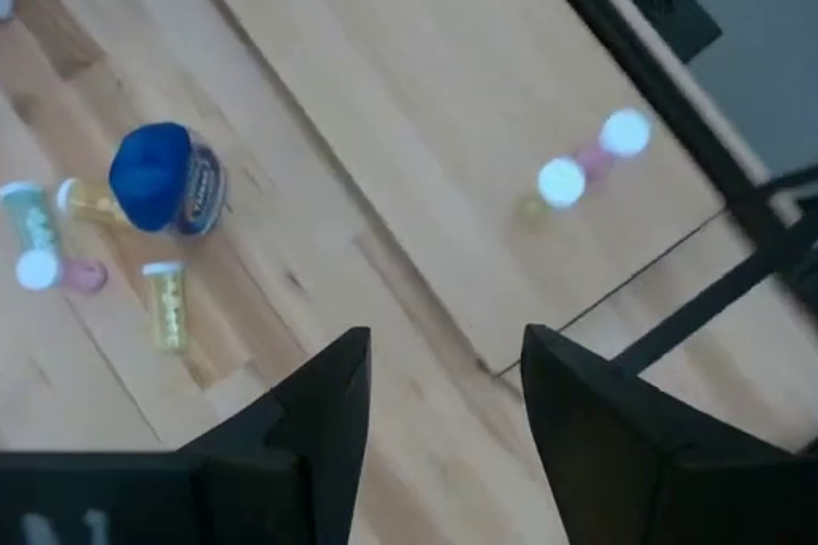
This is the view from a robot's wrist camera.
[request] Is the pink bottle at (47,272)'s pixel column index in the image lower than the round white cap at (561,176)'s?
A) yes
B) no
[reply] A
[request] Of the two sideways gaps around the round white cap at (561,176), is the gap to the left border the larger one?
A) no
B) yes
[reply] B
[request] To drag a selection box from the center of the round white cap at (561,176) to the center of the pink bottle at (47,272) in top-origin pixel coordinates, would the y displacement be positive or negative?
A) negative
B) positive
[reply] B
